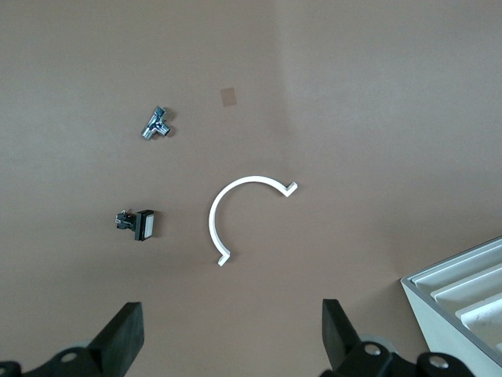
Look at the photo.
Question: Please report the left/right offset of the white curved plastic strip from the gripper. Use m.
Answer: right by 0.067 m

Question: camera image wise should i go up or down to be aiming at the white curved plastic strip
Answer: up

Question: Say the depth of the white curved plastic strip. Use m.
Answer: roughly 0.530 m

